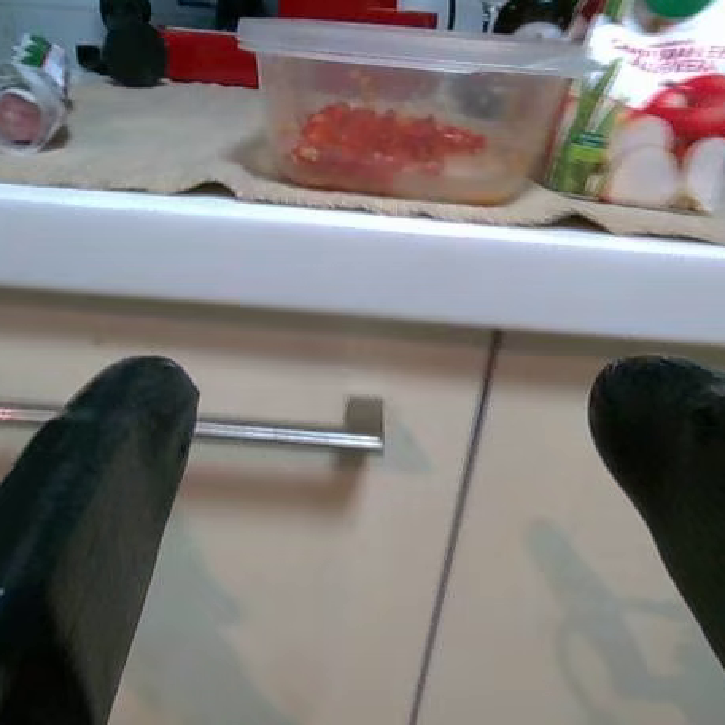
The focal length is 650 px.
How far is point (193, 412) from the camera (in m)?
0.105
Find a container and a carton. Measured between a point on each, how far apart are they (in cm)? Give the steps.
Container: pixel (407, 105), depth ~ 24.0 cm
Carton: pixel (660, 97), depth ~ 25.3 cm
Offset in the image plane ~ 10.2 cm
Depth offset = 25.3 - 24.0 = 1.3 cm
Total distance = sqrt(offset in the image plane**2 + depth offset**2) = sqrt(10.2**2 + 1.3**2) = 10.3 cm
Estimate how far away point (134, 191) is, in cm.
25.1
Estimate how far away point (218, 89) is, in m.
0.536
